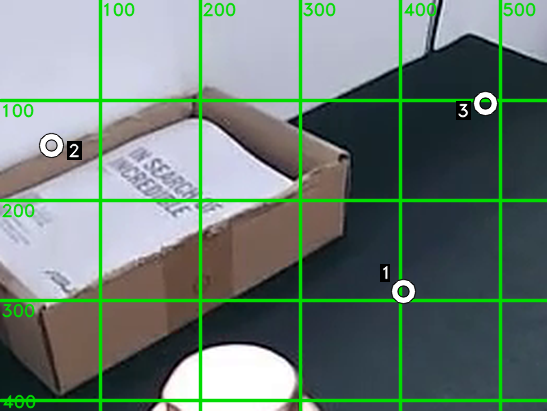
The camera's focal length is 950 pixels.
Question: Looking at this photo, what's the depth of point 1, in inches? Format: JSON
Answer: {"answer_in": 19.5}

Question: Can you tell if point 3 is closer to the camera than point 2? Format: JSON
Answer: {"answer": false}

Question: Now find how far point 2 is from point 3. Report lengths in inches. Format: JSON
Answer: {"answer_in": 12.7}

